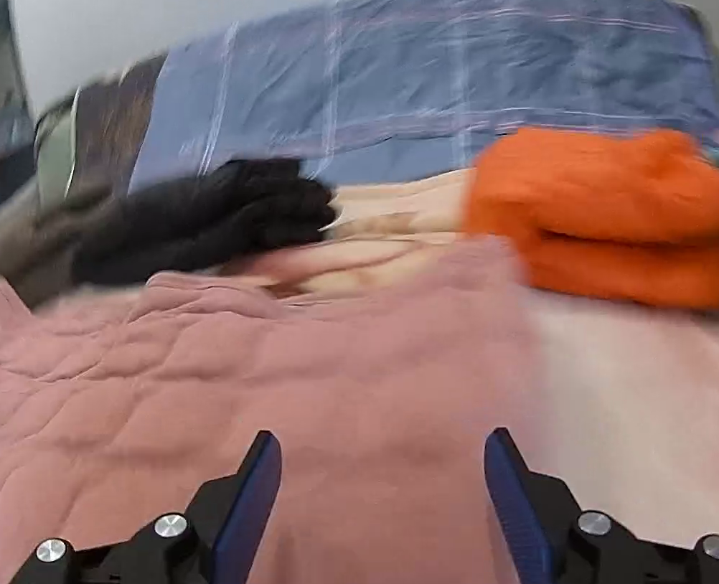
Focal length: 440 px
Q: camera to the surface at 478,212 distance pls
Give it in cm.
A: Roughly 30.7 centimetres.
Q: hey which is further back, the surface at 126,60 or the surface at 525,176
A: The surface at 126,60.
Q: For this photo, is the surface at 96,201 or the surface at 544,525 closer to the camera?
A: The surface at 544,525.
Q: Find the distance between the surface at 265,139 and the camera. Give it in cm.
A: Roughly 104.9 centimetres.
